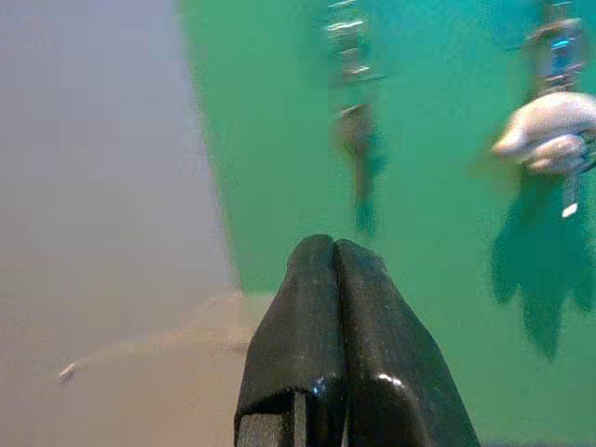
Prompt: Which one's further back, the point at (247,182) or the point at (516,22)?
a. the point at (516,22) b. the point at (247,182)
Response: b

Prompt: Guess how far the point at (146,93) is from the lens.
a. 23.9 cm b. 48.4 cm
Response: a

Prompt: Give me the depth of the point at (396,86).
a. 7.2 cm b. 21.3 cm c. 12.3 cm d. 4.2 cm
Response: b

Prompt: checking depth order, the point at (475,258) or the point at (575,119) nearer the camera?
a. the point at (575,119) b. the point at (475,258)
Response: a

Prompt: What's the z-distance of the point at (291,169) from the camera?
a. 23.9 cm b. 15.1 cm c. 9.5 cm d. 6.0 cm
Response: a

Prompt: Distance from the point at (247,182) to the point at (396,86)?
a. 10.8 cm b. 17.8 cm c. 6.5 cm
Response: a

